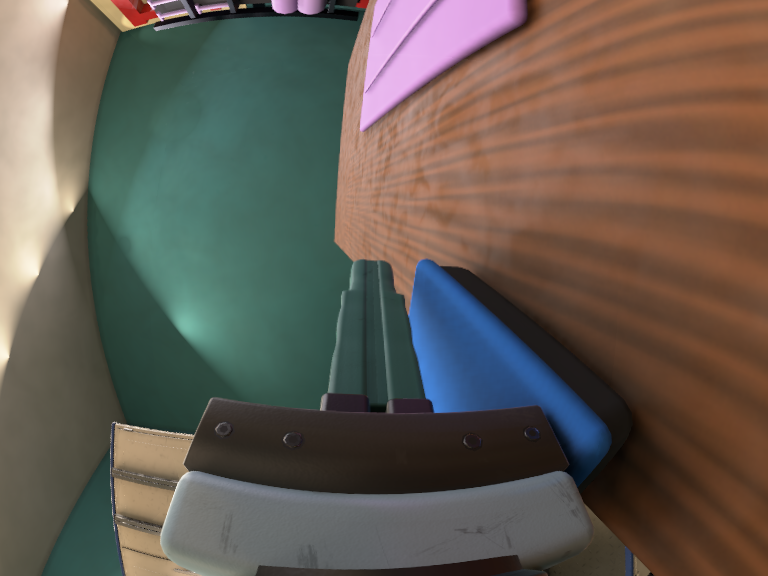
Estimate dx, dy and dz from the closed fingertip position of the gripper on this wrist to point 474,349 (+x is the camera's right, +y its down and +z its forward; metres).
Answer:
(0.040, 0.030, -0.066)

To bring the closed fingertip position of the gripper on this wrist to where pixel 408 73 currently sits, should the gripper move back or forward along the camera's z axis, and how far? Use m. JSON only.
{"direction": "forward", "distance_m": 0.067}

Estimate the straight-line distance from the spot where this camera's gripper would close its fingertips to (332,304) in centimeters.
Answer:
188.9

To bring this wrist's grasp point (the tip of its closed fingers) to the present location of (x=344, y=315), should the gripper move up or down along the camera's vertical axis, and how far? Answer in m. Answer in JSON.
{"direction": "down", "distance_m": 0.019}

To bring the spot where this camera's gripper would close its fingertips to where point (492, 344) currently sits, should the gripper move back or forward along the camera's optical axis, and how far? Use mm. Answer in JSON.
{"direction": "back", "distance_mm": 76}

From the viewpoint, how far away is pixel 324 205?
1854 mm

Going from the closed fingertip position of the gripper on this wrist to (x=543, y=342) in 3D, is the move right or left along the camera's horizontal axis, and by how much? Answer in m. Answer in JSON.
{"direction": "right", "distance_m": 0.062}

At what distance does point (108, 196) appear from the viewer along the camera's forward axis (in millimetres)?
1422

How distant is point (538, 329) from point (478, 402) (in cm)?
3.5

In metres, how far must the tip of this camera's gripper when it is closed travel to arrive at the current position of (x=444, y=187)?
0.088

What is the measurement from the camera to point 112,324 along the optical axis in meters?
1.623

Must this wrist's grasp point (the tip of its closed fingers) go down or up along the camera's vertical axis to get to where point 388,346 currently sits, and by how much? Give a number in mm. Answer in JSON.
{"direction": "down", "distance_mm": 28}

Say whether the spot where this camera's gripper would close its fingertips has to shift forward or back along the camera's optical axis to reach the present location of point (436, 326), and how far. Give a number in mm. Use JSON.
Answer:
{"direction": "back", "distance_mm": 33}

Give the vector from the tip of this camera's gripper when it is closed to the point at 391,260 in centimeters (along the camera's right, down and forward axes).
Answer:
(1.6, -2.3, 16.9)

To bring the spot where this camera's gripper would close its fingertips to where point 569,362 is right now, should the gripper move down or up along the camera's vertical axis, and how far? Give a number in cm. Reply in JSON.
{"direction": "down", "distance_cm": 3.2}

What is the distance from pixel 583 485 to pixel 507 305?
7.7 cm

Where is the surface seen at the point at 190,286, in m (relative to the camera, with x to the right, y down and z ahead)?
(-1.326, -0.010, 1.747)

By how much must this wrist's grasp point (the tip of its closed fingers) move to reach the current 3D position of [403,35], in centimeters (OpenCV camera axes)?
(2.7, -25.2, 6.2)

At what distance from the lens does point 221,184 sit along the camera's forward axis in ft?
5.425

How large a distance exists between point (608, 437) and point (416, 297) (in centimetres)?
12.1
